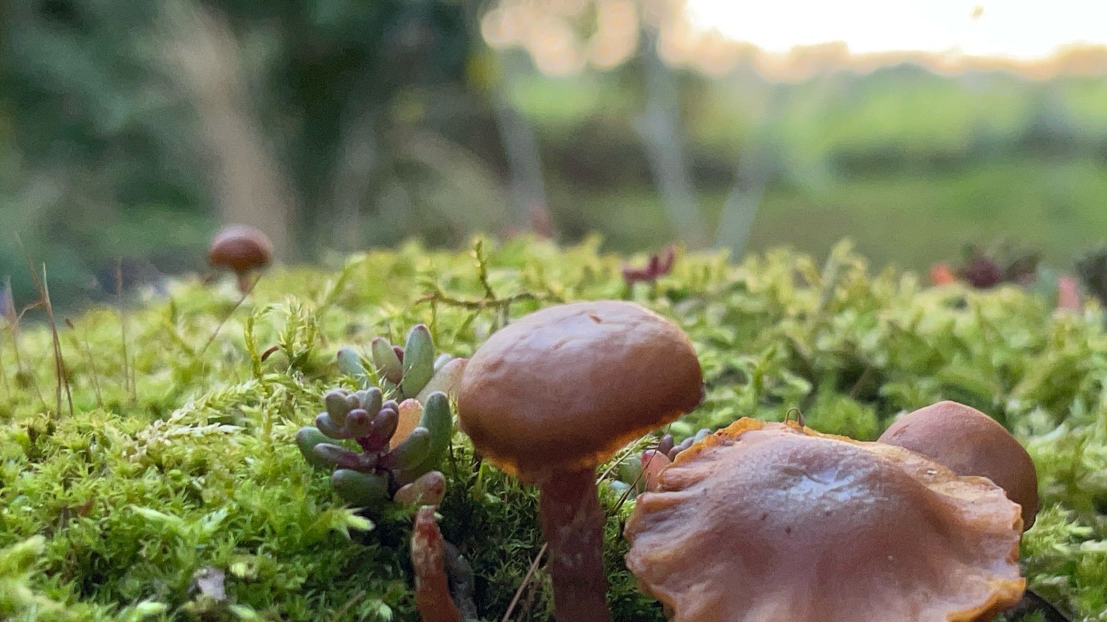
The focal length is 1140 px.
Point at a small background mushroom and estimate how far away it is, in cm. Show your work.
Pixel: (970, 449)
Endpoints: (902, 415), (1038, 486)
Size in the image = sqrt((1038 - 902)^2 + (486 - 415)^2) = 153 px
Actual size: about 1.4 cm
Depth = focal length * actual size / size in the image = 1140 * 1.4 / 153 = 10.4 cm
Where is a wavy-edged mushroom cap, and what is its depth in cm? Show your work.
Pixel: (822, 548)
Endpoints: (627, 537), (1016, 563)
Size in the image = sqrt((1016 - 627)^2 + (563 - 537)^2) = 390 px
Actual size: about 2.9 cm
Depth = focal length * actual size / size in the image = 1140 * 2.9 / 390 = 8.5 cm
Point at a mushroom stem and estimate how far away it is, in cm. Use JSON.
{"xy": [577, 571], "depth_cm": 9.0}
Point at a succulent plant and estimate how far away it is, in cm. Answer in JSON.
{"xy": [399, 461], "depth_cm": 9.3}
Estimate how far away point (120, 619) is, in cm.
8.6
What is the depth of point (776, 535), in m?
0.085
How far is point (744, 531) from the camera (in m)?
0.086
